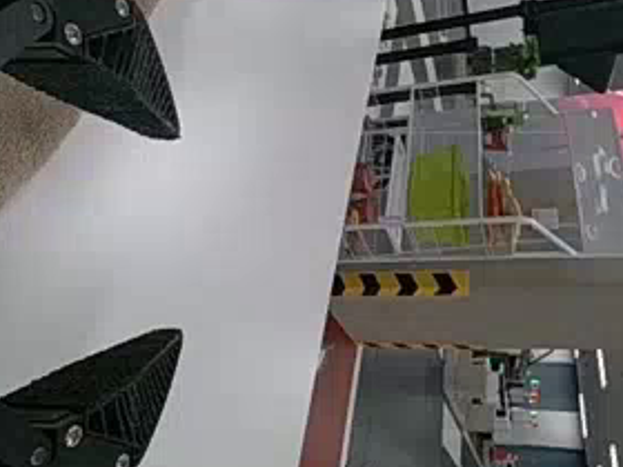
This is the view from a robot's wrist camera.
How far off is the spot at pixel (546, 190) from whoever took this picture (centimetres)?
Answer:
236.5 centimetres.
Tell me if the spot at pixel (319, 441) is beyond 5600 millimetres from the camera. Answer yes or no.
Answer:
No.
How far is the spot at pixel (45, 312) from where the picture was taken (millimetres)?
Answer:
257 millimetres.
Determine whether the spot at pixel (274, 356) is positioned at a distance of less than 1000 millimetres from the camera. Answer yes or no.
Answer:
Yes.
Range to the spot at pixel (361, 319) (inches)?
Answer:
109.9 inches.
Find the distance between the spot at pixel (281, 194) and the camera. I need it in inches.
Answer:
19.6 inches.
